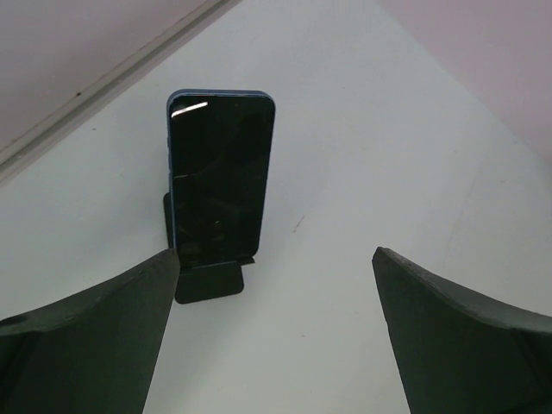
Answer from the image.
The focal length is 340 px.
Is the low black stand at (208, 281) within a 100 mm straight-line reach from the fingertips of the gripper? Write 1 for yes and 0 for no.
0
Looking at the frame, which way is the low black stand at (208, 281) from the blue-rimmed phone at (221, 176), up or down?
down
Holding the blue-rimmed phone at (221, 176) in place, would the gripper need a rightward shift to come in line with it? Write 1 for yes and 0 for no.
0
